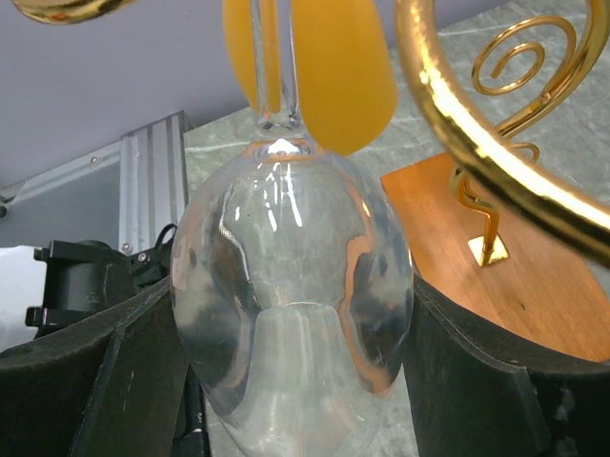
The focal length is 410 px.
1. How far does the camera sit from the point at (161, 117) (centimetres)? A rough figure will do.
57
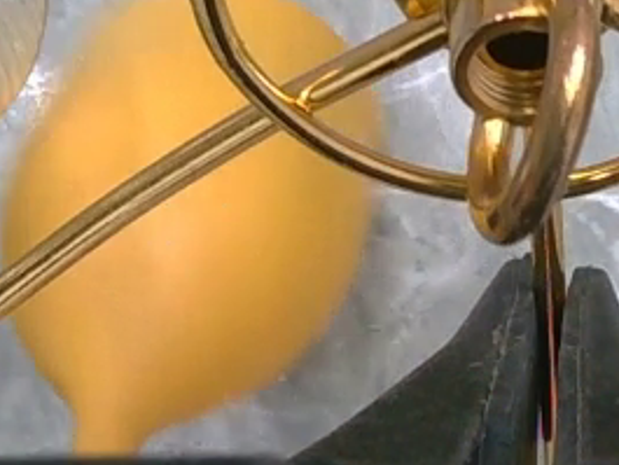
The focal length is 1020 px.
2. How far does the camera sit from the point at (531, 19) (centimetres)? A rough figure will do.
9
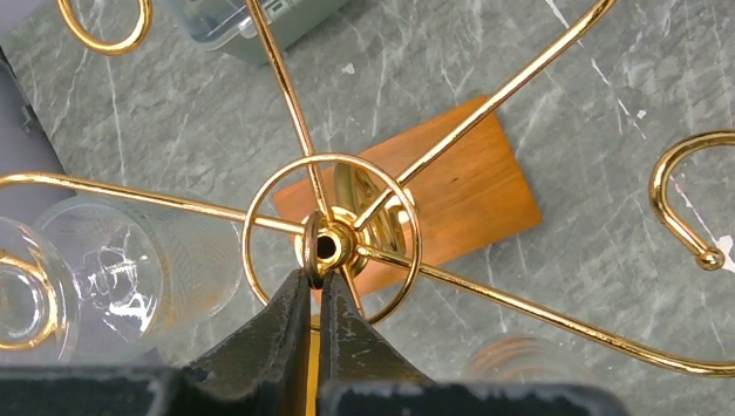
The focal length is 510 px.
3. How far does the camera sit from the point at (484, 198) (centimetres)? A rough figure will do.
44
